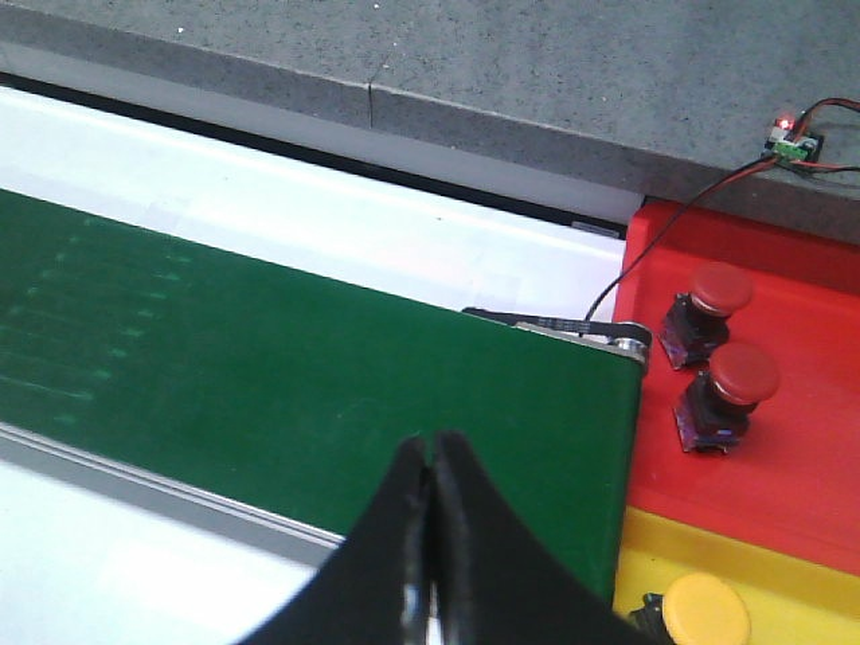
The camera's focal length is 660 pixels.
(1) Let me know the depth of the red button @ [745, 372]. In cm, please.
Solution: 36.9 centimeters.
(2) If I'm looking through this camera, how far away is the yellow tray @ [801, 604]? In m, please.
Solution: 0.363 meters.
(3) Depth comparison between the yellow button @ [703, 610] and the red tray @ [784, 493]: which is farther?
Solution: The red tray.
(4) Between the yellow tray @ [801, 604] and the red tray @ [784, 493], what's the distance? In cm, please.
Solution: 6.5 centimeters.
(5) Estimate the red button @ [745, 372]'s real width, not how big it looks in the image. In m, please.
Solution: 0.035 meters.
